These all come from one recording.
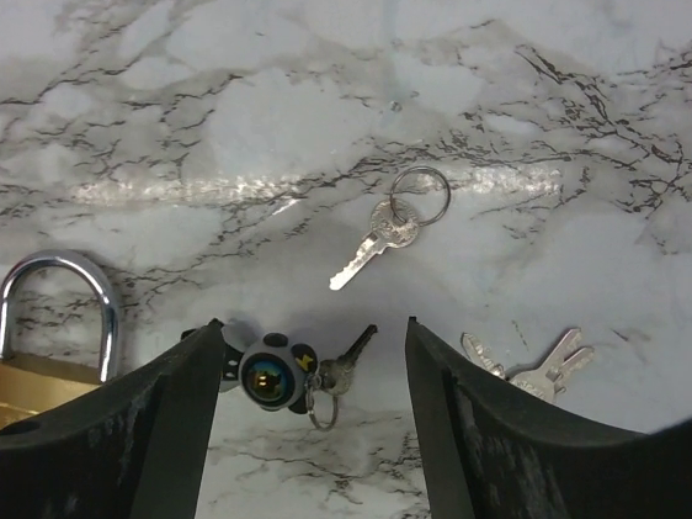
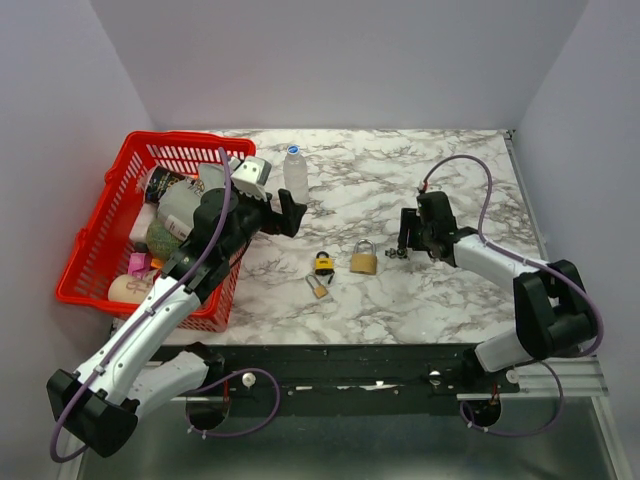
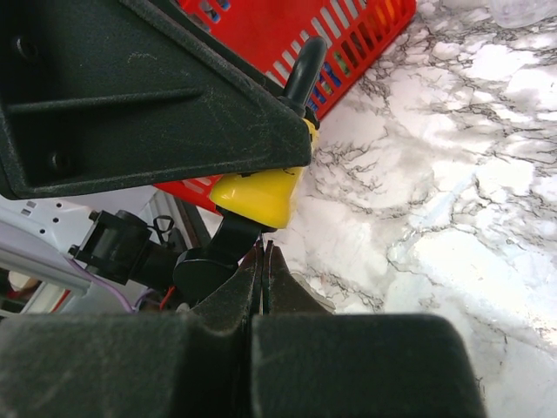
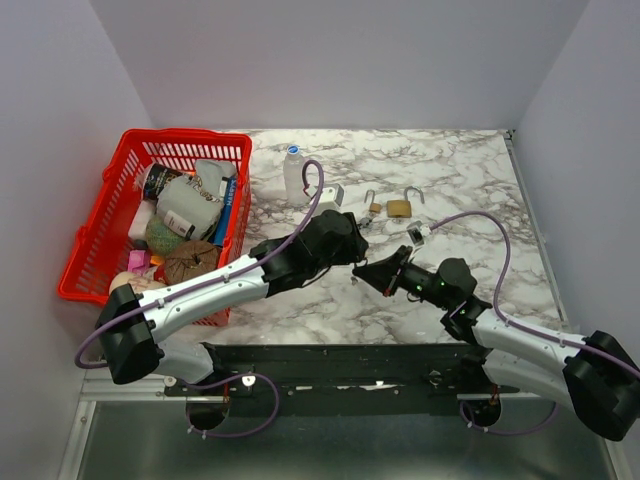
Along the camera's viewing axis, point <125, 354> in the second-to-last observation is 32 mm out.
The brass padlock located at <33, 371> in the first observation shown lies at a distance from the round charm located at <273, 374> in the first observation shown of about 104 mm.
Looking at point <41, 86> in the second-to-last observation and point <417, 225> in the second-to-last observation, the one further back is point <417, 225> in the second-to-last observation.
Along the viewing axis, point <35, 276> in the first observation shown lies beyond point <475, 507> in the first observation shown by 127 mm.
